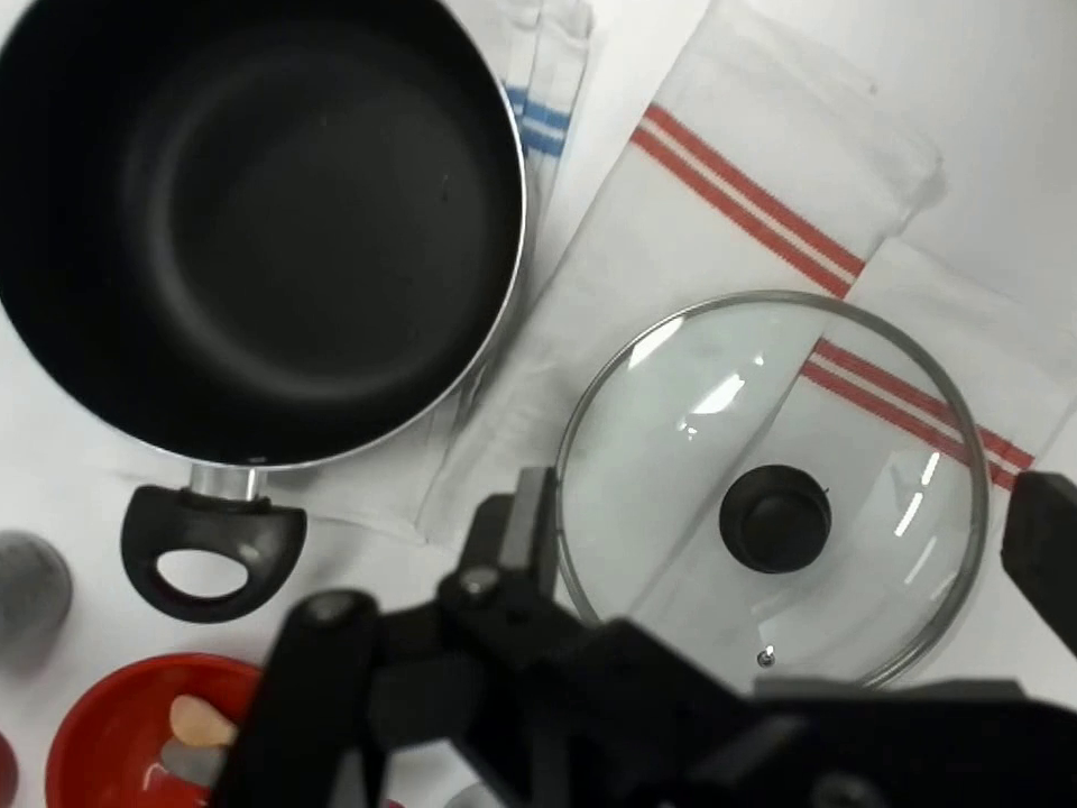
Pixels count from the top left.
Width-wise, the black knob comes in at 0.059 m.
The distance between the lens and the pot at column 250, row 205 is 0.464 m.
